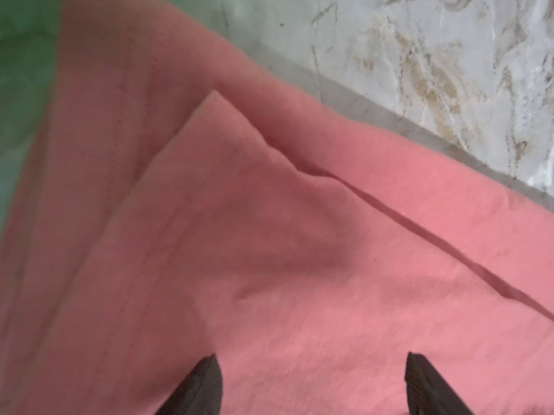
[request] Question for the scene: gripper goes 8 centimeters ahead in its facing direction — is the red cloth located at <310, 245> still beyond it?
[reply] No.
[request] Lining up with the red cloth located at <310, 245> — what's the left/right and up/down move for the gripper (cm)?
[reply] It needs 0.1 centimeters to the left and 2.0 centimeters up.
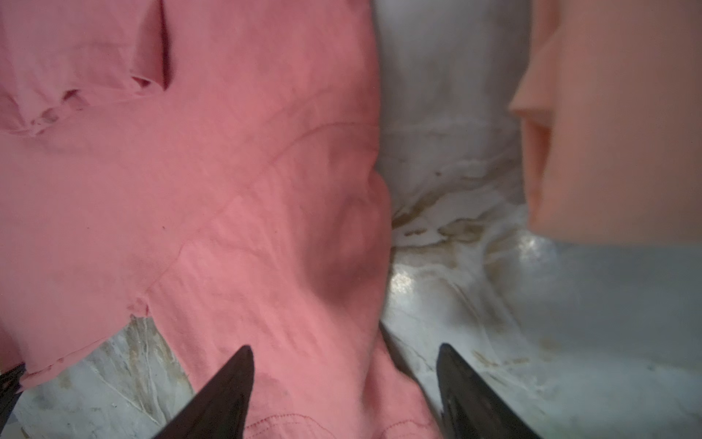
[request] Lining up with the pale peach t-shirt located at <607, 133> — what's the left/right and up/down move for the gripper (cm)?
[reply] It needs 5.3 centimeters to the right and 7.9 centimeters up.
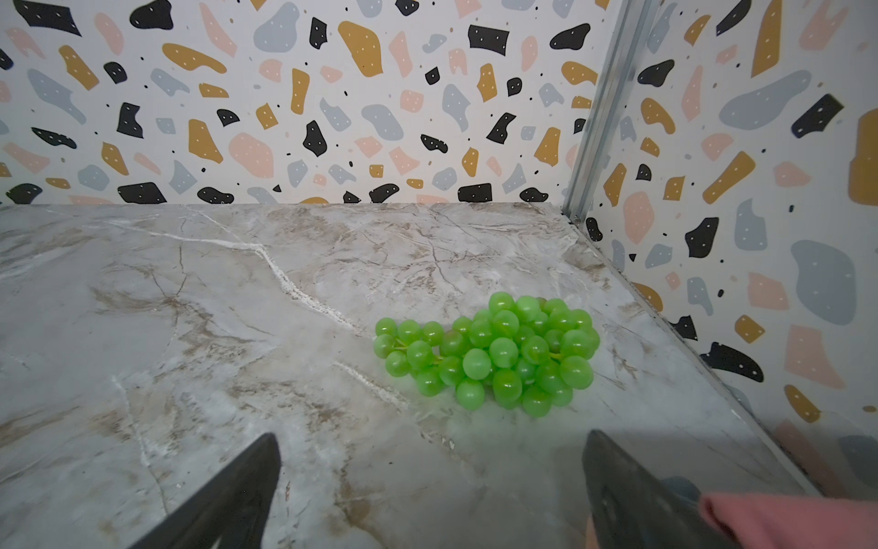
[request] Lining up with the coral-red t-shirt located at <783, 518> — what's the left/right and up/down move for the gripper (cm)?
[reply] It needs 11.2 centimeters to the right and 2.1 centimeters down.
